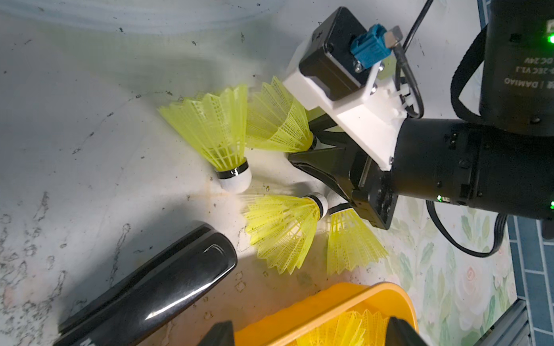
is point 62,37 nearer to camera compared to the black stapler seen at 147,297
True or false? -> False.
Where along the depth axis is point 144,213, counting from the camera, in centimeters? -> 20.5 cm.
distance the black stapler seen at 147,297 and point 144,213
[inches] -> 2.3 in.
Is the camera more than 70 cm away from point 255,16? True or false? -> False.
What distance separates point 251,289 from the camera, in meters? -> 0.238 m.
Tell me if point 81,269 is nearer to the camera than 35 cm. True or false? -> True.
